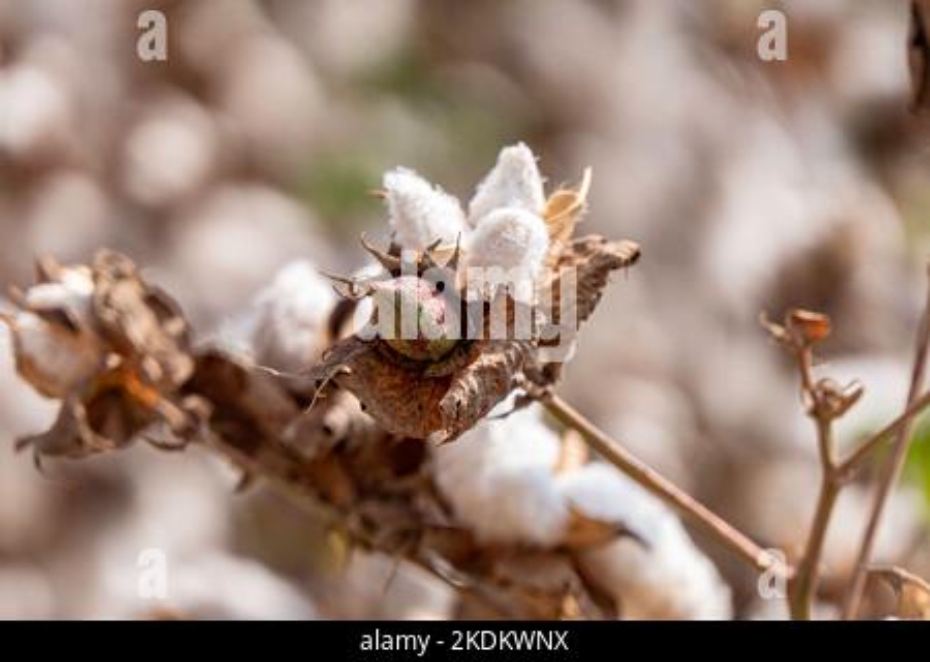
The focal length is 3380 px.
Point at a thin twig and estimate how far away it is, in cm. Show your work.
Pixel: (825, 495)
Endpoints: (809, 619), (811, 346)
Size in pixels = √((811 - 809)² + (619 - 346)²) = 273 px
Physical size ≈ 6.9 cm
Distance from the camera = focal length × physical size / size in pixels = 3380 × 6.9 / 273 = 85.4 cm
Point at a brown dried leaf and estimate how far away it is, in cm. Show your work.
Pixel: (420, 389)
Endpoints: (308, 377), (511, 389)
Size in pixels = √((511 - 308)² + (389 - 377)²) = 203 px
Physical size ≈ 4.6 cm
Distance from the camera = focal length × physical size / size in pixels = 3380 × 4.6 / 203 = 76.6 cm
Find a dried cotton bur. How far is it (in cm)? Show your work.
Pixel: (470, 298)
Endpoints: (366, 410), (585, 174)
Size in pixels = √((585 - 366)² + (410 - 174)²) = 322 px
Physical size ≈ 7.4 cm
Distance from the camera = focal length × physical size / size in pixels = 3380 × 7.4 / 322 = 77.7 cm
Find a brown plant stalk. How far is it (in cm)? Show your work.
Pixel: (662, 487)
Endpoints: (538, 396), (786, 576)
Size in pixels = √((786 - 538)² + (576 - 396)²) = 306 px
Physical size ≈ 7.7 cm
Distance from the camera = focal length × physical size / size in pixels = 3380 × 7.7 / 306 = 85.1 cm
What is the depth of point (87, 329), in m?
0.913
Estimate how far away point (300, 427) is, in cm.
90.0
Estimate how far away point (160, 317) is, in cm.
92.7
